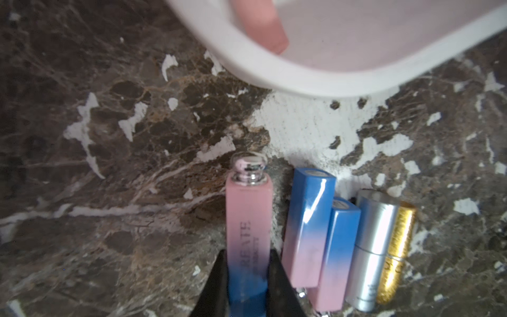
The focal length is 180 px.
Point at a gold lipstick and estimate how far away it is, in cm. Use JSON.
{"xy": [405, 218], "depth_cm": 11.7}
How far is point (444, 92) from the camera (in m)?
0.12
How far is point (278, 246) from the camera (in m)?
0.13
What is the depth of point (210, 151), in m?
0.11
